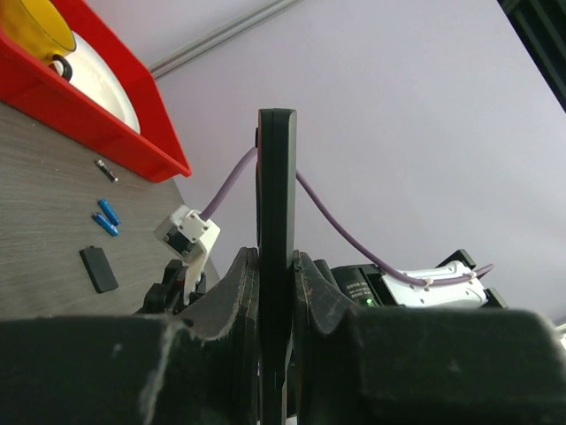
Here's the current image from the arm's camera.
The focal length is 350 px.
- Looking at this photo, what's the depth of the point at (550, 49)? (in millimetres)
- The camera is 2118 millimetres from the point at (550, 49).
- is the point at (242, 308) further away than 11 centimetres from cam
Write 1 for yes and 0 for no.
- 0
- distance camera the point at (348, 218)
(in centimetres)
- The point at (348, 218) sits about 84.8 centimetres away.
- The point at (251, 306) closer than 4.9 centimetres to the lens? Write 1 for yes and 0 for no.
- 0
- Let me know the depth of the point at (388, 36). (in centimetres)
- The depth is 86.5 centimetres.
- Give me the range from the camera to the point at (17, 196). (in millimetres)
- Depth: 356 millimetres.
